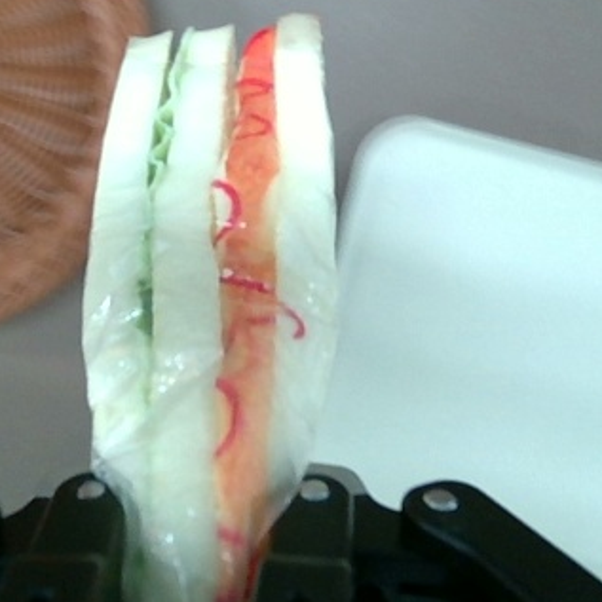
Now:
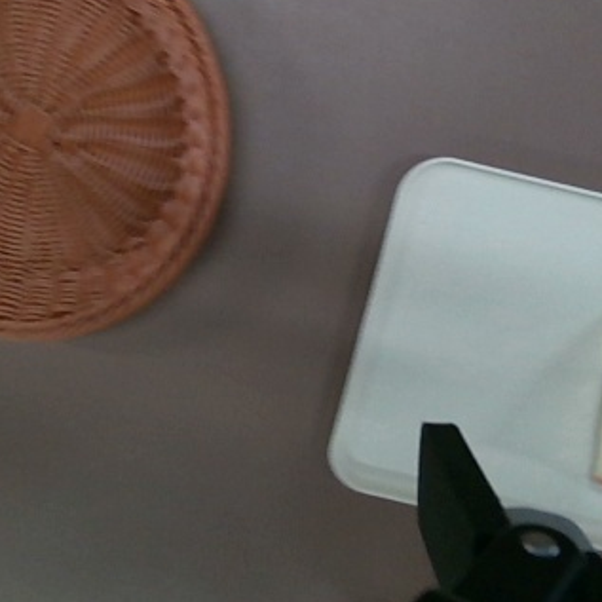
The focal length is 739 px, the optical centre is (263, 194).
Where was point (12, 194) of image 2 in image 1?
out of view
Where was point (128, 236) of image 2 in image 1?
[29, 211]
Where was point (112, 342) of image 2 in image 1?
[13, 342]
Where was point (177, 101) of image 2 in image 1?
[89, 45]
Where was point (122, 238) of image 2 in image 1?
[22, 213]
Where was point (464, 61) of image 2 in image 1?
[443, 3]
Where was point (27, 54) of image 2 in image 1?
out of view
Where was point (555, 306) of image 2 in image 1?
[548, 303]
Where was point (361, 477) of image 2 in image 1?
hidden
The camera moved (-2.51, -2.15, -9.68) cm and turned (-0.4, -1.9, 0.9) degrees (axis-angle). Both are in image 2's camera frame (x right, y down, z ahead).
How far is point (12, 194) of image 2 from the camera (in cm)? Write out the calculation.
Match in image 1: out of view, so can't triangulate
Depth by eye ≈ 54.7 cm
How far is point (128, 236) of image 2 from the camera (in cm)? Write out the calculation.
Match in image 1: (29, 211)
Lens distortion: small
Without the rotation = (29, 211) rotated by (0.4, 1.9, -0.9) degrees = (56, 209)
Shift in x = 56 - 128 = -72 px
Pixels from centre = 56 - 263 = -207 px
Depth = (focal length * move right - pixels from centre * move ahead) / shift = (739 * (-2.51) - (-207) * (-9.68)) / (-72) = (-1854.89 - 2003.76) / (-72) = -3858.65 / (-72) = 53.6 cm
